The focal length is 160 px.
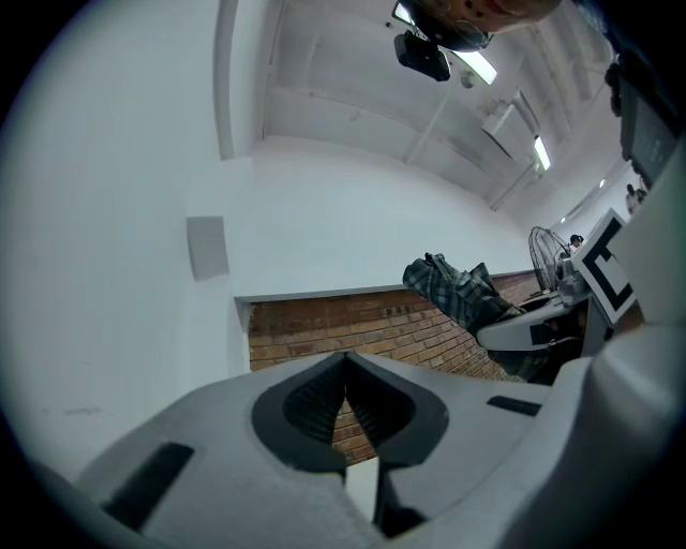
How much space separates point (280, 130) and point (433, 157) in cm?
205.4

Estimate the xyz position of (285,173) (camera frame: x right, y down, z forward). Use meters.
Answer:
(-0.414, -0.719, 1.024)

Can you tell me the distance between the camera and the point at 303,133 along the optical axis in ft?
4.603

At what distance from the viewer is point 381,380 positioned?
71mm

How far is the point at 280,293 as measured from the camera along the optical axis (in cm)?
62.4

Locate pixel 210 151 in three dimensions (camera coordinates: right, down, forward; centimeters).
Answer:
(-62.2, -56.9, 52.3)

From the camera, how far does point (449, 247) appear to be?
114.6 cm

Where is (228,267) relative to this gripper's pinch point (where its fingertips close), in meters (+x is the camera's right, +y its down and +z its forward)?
(-0.437, -0.073, 0.425)

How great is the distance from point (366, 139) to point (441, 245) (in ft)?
4.952

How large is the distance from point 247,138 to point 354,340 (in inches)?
57.92

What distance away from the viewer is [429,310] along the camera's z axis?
97.7 centimetres

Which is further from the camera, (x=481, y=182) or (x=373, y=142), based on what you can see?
(x=481, y=182)

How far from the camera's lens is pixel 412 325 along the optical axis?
0.887m

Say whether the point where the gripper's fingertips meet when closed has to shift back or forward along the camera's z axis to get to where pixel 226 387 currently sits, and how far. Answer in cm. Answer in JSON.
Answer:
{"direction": "back", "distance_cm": 5.4}

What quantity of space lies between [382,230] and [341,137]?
1394 mm

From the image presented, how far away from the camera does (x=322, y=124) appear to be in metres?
1.358

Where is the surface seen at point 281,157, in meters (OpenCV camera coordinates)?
(-0.515, -0.967, 1.135)

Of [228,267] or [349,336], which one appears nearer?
[228,267]

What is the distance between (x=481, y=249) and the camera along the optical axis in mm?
1363

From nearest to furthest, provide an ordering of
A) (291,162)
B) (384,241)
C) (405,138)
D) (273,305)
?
1. (273,305)
2. (384,241)
3. (291,162)
4. (405,138)

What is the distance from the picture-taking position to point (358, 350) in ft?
2.431

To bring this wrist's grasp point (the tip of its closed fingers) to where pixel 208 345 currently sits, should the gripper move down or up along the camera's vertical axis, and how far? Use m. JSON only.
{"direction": "down", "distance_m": 0.185}

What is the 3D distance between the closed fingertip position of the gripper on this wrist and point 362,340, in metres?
0.726

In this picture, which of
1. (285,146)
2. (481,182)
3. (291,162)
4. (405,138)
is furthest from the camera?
(481,182)

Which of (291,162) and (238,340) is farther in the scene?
(291,162)

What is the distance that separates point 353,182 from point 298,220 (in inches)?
25.27

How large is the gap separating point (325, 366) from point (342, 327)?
2.372 ft
